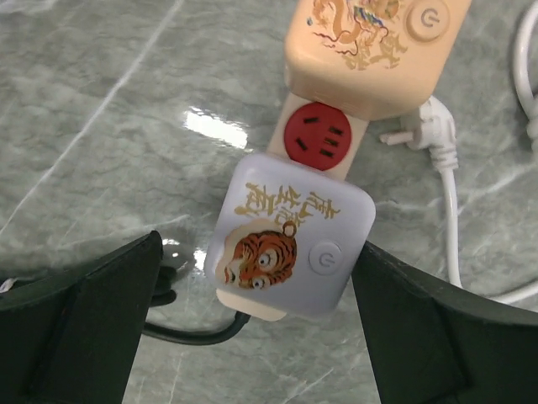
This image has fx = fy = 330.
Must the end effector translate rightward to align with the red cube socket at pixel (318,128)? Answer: Yes.
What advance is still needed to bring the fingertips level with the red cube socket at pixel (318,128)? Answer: About 62 mm.
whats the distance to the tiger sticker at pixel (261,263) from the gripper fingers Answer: About 22 mm.
